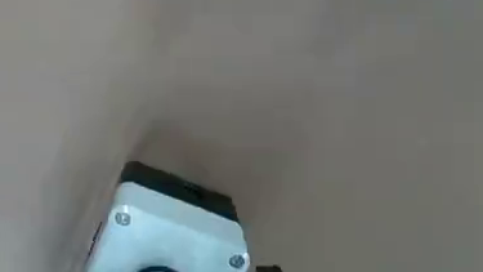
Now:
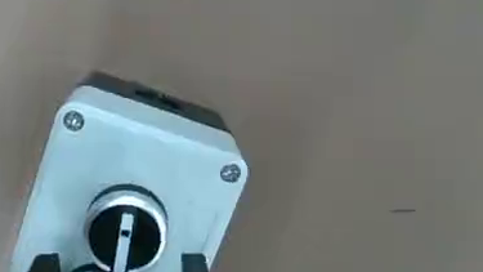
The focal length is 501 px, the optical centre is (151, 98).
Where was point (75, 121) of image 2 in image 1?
[123, 218]
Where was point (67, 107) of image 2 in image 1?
[117, 208]
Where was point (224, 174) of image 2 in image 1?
[232, 262]
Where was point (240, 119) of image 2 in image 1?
[247, 201]
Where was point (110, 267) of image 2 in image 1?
out of view
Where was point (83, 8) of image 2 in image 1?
[126, 110]
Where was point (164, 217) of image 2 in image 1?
out of view
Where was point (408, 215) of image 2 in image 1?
out of view
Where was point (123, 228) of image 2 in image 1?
out of view
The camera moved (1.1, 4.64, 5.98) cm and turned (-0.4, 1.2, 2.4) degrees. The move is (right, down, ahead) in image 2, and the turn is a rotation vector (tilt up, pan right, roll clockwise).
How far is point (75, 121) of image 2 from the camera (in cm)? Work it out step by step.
In image 1: (123, 218)
Lens distortion: small
Corrected for the turn = (123, 218) rotated by (0.4, -1.2, -2.4) degrees = (117, 216)
Shift in y = 216 - 121 = 95 px
Pixels from centre = 216 - 98 = 118 px
Depth = (focal length * move down - pixels from centre * move ahead) / shift = (501 * 4.64 - 118 * 5.98) / 95 = (2324.64 - 705.64) / 95 = 1619 / 95 = 17.0 cm
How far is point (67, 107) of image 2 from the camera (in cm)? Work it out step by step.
In image 1: (117, 208)
Lens distortion: small
Corrected for the turn = (117, 208) rotated by (0.4, -1.2, -2.4) degrees = (111, 206)
Shift in y = 206 - 107 = 99 px
Pixels from centre = 206 - 98 = 108 px
Depth = (focal length * move down - pixels from centre * move ahead) / shift = (501 * 4.64 - 108 * 5.98) / 99 = (2324.64 - 645.84) / 99 = 1678.8 / 99 = 17.0 cm
